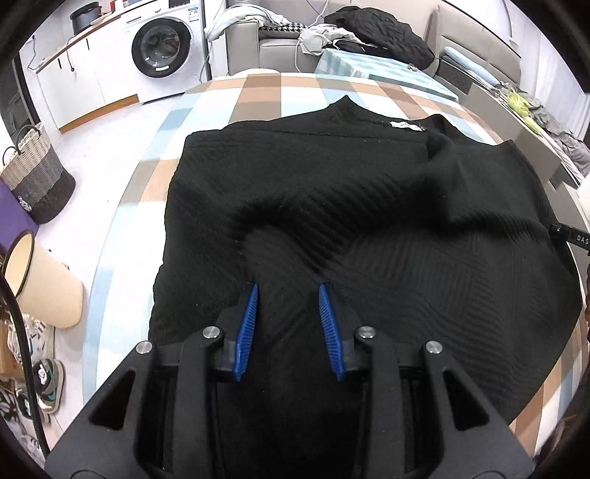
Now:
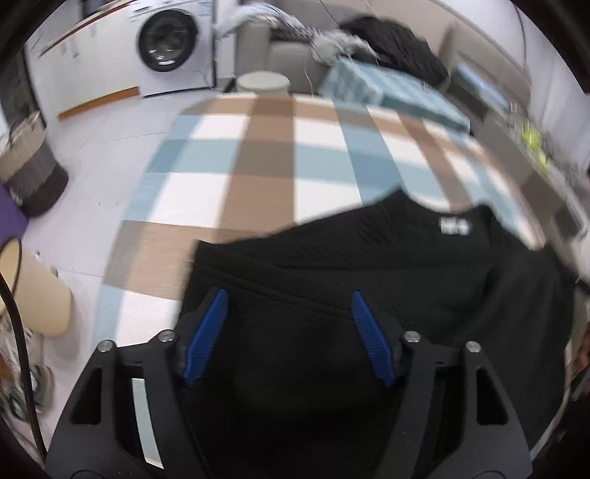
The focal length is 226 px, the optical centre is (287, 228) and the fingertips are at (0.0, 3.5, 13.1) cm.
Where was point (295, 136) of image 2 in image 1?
[282, 98]
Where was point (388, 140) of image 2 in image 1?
[364, 97]
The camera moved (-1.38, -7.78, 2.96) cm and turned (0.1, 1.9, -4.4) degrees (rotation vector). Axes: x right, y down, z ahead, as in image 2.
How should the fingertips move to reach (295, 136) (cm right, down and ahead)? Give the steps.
Same point in image 1: (282, 98)
Lens distortion: too large to triangulate
Estimated depth ≈ 25.4 cm
Right of the camera ≈ 0.9 cm
Down from the camera ≈ -11.1 cm
Offset = (right, down, depth) − fingertips = (0.9, -11.1, 25.4) − (0.0, 3.5, 13.1) = (0.9, -14.6, 12.3) cm
Between the fingers? no
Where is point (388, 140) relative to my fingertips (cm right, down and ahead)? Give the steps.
Same point in image 1: (364, 97)
Lens distortion: too large to triangulate
Estimated depth ≈ 28.2 cm
Right of the camera ≈ 14.4 cm
Down from the camera ≈ -12.7 cm
Offset = (right, down, depth) − fingertips = (14.4, -12.7, 28.2) − (0.0, 3.5, 13.1) = (14.4, -16.2, 15.1) cm
Between the fingers? no
